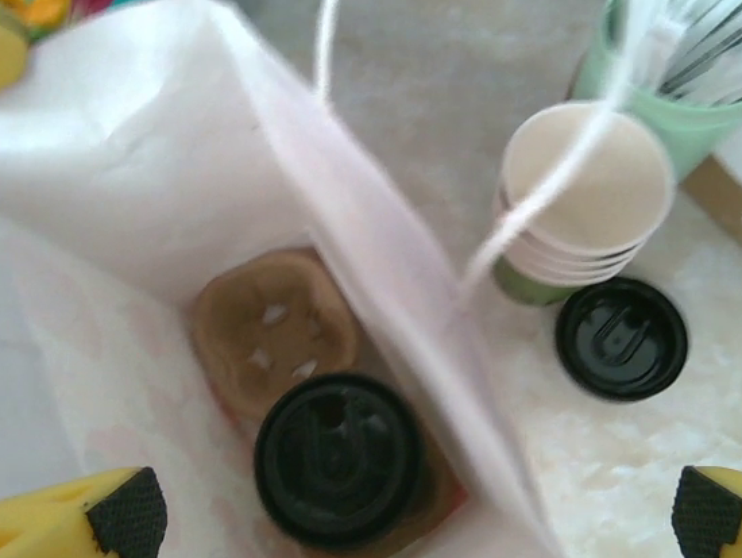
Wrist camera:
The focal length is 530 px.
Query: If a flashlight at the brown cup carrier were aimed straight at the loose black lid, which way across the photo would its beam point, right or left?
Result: right
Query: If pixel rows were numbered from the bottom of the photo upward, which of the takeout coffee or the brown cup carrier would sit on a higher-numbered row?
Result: the brown cup carrier
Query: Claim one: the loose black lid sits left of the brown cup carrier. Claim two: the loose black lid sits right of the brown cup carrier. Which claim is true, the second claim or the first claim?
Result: the second claim
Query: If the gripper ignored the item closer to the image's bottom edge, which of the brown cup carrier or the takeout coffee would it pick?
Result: the brown cup carrier
